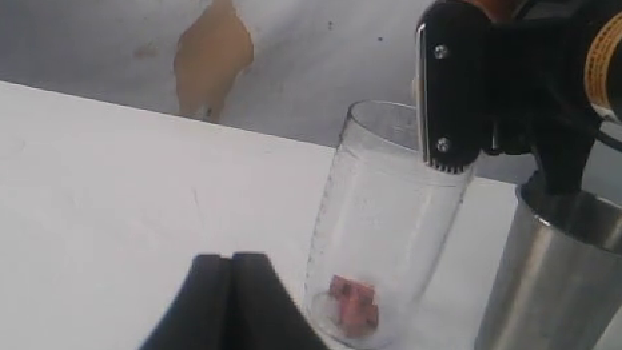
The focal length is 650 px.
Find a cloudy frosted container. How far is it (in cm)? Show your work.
Location: (389, 207)
Opposite edges: (321, 206), (443, 247)
Span in the image = √((443 - 321)² + (247 - 206)²) = 129 px
Real span ≈ 7.8 cm
Distance from the camera = focal length × real span / span in the image = 650 × 7.8 / 129 = 39.3 cm
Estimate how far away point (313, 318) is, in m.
0.449
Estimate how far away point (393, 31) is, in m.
0.825
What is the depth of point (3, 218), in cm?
50.1
